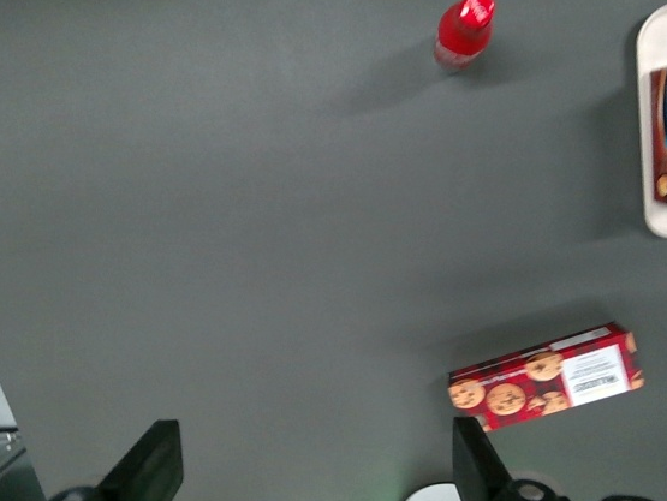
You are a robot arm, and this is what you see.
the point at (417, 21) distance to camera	19 in.
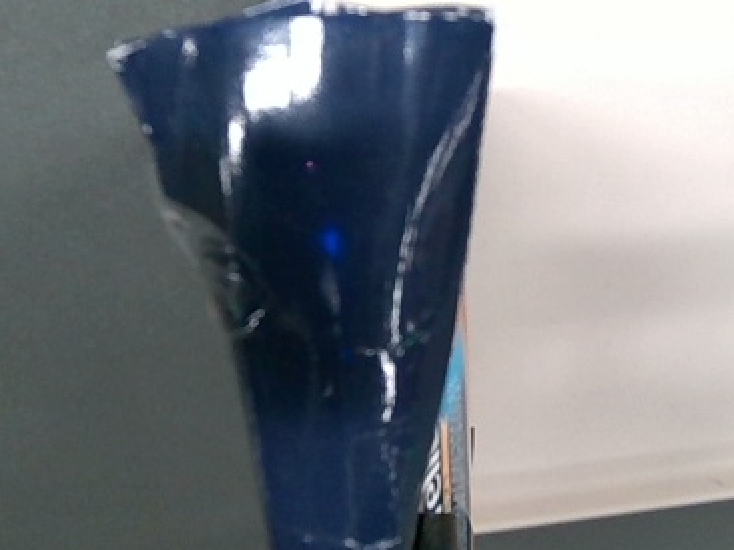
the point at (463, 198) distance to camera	3 in.
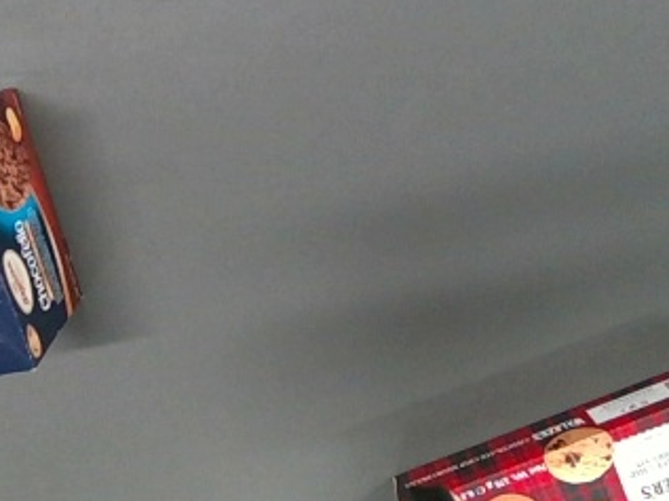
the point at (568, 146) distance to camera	21 in.
